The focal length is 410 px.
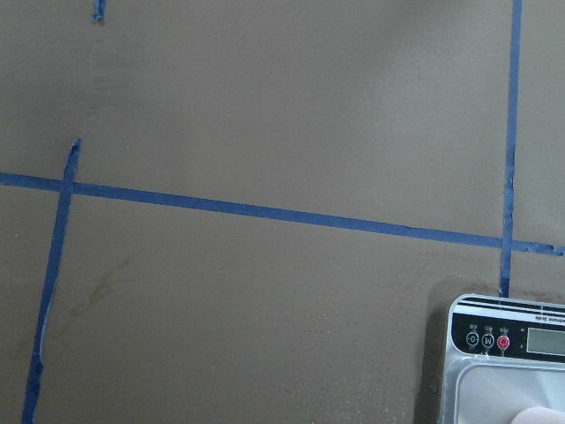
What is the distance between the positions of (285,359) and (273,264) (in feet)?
0.270

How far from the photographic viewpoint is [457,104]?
15.77 inches

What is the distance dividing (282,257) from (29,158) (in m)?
0.230

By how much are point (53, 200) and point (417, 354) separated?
34.5 cm

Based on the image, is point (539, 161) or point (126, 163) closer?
point (126, 163)

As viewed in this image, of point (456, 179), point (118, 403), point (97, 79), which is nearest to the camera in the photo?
point (118, 403)

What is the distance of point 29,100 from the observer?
1.145 feet

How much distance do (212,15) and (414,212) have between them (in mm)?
261

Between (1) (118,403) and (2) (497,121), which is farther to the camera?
(2) (497,121)

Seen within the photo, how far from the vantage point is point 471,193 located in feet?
1.293

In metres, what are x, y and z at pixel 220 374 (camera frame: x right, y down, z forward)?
(-0.053, 0.136, 0.349)

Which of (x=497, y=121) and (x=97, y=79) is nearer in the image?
(x=97, y=79)

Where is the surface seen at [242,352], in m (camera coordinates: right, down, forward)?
(-0.035, 0.118, 0.353)

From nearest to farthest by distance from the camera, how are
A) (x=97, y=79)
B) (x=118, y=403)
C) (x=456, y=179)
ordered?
(x=118, y=403) → (x=97, y=79) → (x=456, y=179)

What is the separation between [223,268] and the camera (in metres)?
0.357

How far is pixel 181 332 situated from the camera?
13.69 inches

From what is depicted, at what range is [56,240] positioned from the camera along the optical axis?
13.44 inches

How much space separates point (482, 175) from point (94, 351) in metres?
0.383

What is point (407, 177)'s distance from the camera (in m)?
0.387

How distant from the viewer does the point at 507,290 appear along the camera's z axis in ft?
1.280

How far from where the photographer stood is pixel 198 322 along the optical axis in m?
0.350

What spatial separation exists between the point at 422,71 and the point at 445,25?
5.5 centimetres

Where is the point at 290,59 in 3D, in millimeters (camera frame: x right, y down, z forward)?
(7, -144, 383)
